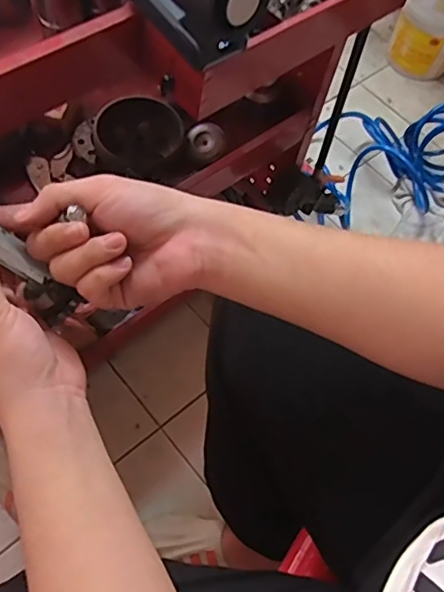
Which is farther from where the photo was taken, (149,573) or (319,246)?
(319,246)

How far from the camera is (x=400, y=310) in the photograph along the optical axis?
364 mm

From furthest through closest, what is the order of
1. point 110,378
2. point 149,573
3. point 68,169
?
1. point 110,378
2. point 68,169
3. point 149,573

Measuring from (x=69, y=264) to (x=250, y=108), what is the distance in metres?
0.599

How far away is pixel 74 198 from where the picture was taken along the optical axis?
35.6 centimetres

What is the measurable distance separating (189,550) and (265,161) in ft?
2.301

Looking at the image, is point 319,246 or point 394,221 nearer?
point 319,246

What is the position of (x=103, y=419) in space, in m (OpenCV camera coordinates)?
(-0.221, 0.231, 1.037)

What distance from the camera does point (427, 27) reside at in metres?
1.500

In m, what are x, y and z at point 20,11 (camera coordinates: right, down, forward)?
(-0.196, -0.277, 0.536)

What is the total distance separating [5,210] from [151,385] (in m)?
0.714

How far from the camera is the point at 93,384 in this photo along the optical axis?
1060mm

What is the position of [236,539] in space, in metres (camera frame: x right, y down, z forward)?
(0.020, 0.347, 0.801)

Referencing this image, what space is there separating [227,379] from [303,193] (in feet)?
1.524

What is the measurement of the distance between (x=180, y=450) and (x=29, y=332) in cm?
70.4

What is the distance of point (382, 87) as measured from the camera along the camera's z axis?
1.568 metres

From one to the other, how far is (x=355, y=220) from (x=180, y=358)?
56.6 cm

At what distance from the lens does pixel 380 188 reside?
1.396 m

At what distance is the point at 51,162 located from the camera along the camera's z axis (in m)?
0.823

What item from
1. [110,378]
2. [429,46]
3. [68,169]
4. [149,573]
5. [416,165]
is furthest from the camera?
[429,46]

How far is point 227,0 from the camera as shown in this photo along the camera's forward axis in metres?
0.390

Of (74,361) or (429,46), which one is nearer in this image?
(74,361)

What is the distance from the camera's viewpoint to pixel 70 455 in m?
0.345
